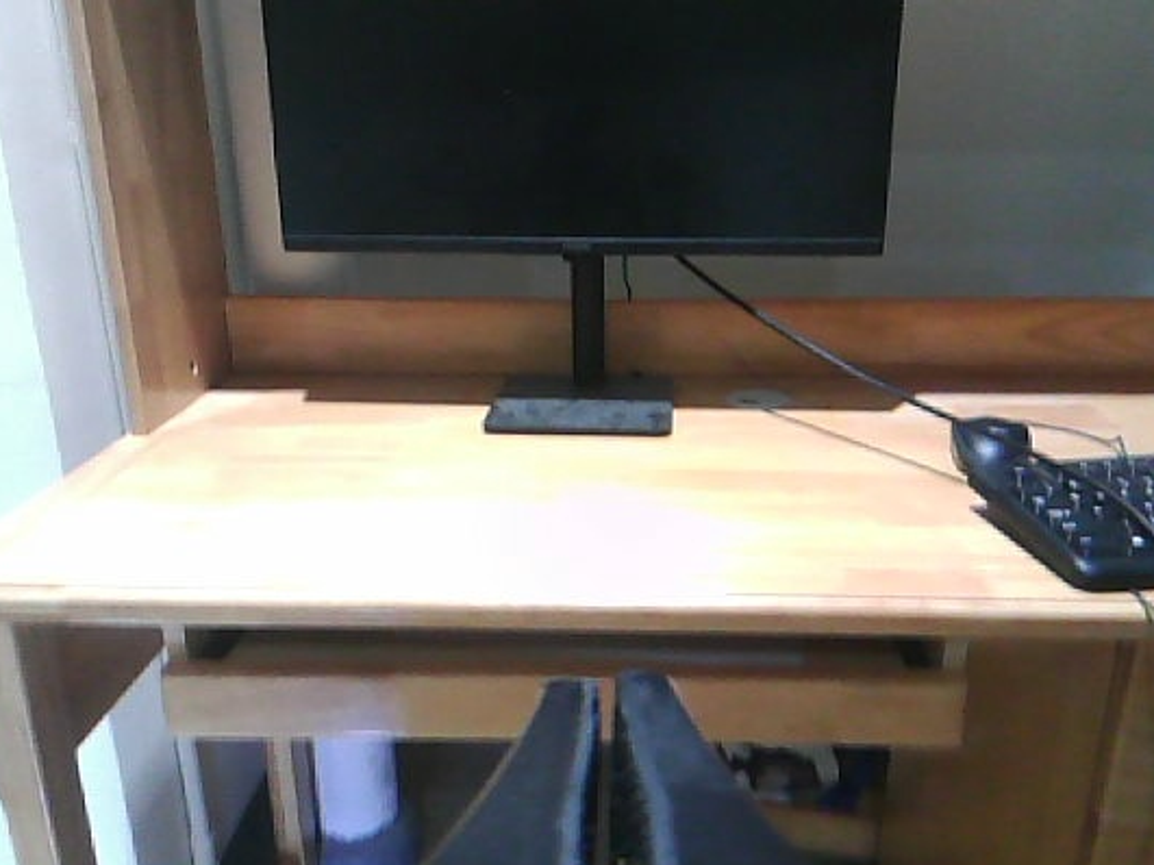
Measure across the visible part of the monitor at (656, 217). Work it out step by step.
Physical size ~ 53.8 cm
Endpoints: (279, 217), (887, 217)
Size in pixels = 887 - 279 = 608 px
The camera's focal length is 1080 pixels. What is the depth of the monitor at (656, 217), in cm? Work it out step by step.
Depth = focal length * physical size / size in pixels = 1080 * 53.8 / 608 = 95.6 cm
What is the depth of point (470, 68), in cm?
91.4
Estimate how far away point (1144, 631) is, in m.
0.672
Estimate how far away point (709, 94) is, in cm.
92.0
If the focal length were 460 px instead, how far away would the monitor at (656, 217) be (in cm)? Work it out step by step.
Depth = focal length * physical size / size in pixels = 460 * 53.8 / 608 = 40.7 cm
